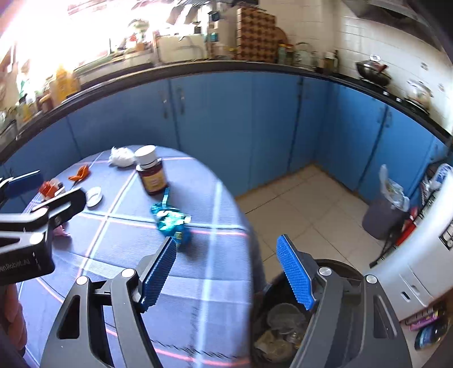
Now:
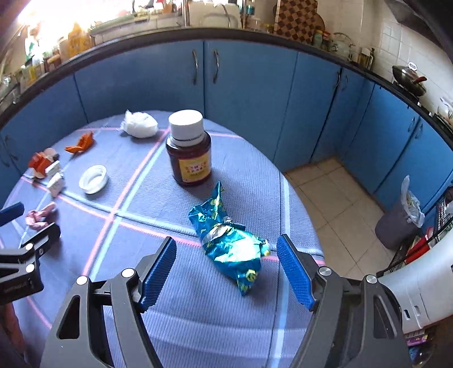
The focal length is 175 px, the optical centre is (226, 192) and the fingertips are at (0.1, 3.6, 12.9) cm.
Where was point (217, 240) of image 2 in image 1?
[162, 219]
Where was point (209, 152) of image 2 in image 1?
[162, 171]
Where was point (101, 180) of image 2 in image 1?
[98, 197]
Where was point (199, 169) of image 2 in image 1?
[156, 182]
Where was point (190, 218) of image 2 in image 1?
[152, 212]
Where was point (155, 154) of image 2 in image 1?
[133, 176]
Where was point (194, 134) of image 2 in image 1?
[150, 160]
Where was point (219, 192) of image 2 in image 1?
[168, 194]
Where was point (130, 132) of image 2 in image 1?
[115, 163]
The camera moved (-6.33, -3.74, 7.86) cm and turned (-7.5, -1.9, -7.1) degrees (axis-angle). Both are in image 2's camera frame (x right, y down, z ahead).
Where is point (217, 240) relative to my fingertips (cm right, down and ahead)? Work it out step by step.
In image 1: (162, 219)
Lens distortion: small
Corrected for the turn = (162, 219) rotated by (7.5, 1.9, 7.1) degrees = (168, 188)
Disparity in y = 188 - 240 = -52 px
Pixels from centre = 188 - 192 = -4 px
Depth = (focal length · move down - pixels from centre · move ahead) / disparity = (175 · (-3.74) - (-4) · 7.86) / (-52) = (-654.5 - (-31.44)) / (-52) = -623.06 / (-52) = 12.0 cm
Right of the camera = (x - centre x) · depth / focal length = (217 - 226) · 12.0 / 175 = -0.6 cm
Down from the camera = (y - centre y) · depth / focal length = (240 - 192) · 12.0 / 175 = 3.3 cm
Offset = (right, down, depth) - fingertips = (-0.6, 3.3, 12.0) - (0.1, 3.6, 12.9) = (-0.7, -0.3, -0.9) cm
Is that point where the fingertips would close? yes
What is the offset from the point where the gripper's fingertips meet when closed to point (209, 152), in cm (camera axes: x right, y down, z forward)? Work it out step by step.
In image 1: (162, 171)
Lens distortion: too large to triangulate
Depth ≈ 16.1 cm
Right of the camera = (x - centre x) · depth / focal length = (209 - 226) · 16.1 / 175 = -1.6 cm
Down from the camera = (y - centre y) · depth / focal length = (152 - 192) · 16.1 / 175 = -3.7 cm
Offset = (right, down, depth) - fingertips = (-1.6, -3.7, 16.1) - (0.1, 3.6, 12.9) = (-1.7, -7.3, 3.2) cm
Is that point where the fingertips would close? no
